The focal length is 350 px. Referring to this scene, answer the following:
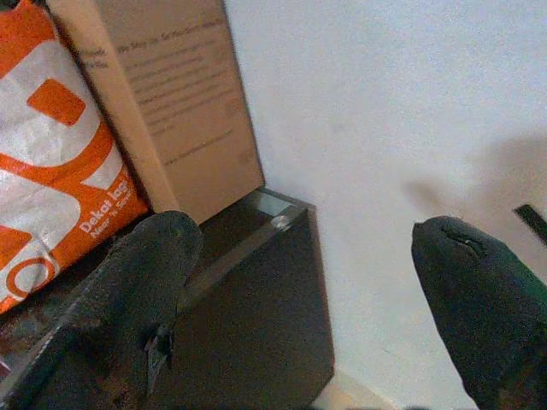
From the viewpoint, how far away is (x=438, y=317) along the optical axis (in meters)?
0.09

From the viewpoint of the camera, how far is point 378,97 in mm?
399

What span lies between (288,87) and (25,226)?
0.41 metres

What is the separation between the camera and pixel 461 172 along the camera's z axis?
0.38m

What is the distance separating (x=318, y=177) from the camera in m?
0.54

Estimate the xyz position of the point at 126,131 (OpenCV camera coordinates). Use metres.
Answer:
(-0.219, -0.114, 0.506)

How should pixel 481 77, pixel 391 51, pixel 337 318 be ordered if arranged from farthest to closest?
pixel 337 318 > pixel 391 51 > pixel 481 77

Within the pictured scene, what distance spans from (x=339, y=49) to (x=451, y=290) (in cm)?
37.9

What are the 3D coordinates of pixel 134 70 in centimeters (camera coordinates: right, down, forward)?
(-17.4, -17.0, 42.1)

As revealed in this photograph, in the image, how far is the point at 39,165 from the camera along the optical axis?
1.491 feet

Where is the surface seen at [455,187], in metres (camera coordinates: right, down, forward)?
(0.204, -0.024, 0.391)

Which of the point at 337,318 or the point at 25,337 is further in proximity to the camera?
the point at 337,318

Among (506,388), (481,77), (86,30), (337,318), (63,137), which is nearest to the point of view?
(506,388)

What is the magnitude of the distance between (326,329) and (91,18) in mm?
694

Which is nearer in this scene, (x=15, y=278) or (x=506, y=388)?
(x=506, y=388)

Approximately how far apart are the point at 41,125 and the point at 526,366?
53.6 centimetres

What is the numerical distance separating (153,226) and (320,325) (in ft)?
2.33

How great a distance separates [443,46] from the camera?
32.4 centimetres

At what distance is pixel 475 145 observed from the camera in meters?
0.35

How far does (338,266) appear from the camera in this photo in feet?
2.09

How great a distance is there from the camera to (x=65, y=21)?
448 mm

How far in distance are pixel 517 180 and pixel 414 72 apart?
0.491 ft
